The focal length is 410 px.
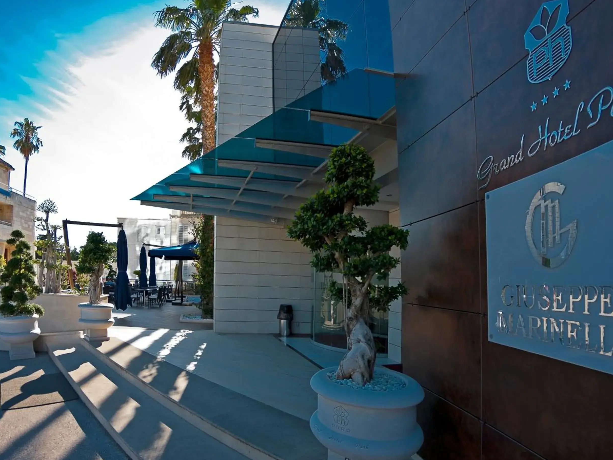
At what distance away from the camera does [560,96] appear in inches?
91.4

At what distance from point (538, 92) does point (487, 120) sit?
18.6 inches

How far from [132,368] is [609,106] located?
668cm

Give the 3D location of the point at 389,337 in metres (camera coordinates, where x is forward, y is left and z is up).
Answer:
(8.40, -1.68, -2.20)

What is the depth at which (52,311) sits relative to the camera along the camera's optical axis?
33.4 feet

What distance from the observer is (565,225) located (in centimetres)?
221

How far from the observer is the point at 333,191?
11.9 feet

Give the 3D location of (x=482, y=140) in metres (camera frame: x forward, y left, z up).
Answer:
(3.00, -1.25, 0.64)

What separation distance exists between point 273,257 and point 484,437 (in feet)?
28.1

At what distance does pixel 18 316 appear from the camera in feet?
27.0

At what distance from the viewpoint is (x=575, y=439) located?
2.11 meters

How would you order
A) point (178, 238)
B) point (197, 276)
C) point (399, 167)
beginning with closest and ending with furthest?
point (399, 167), point (197, 276), point (178, 238)

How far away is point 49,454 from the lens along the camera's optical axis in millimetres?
4014

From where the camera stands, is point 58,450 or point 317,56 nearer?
point 58,450

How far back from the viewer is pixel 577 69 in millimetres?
2216

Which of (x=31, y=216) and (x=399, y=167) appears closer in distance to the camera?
(x=399, y=167)

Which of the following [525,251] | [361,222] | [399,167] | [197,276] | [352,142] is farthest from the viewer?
[197,276]

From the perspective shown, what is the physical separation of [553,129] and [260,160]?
508cm

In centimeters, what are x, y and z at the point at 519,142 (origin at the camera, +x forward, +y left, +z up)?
(263, -132, 54)

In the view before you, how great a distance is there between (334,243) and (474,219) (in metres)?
1.12

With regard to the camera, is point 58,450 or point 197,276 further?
point 197,276

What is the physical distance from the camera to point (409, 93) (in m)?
4.15

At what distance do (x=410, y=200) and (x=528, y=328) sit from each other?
1.84 m
